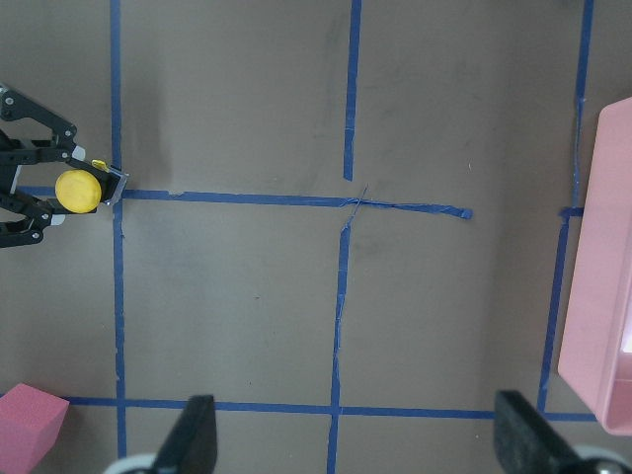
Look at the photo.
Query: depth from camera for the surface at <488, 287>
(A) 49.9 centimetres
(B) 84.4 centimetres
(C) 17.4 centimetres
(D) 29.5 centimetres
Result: A
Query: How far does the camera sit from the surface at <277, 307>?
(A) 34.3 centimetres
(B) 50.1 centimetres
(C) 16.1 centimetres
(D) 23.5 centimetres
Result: B
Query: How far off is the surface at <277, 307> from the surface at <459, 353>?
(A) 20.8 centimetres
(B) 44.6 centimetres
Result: A
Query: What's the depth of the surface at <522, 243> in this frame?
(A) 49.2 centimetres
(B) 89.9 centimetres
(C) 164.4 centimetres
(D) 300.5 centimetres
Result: A
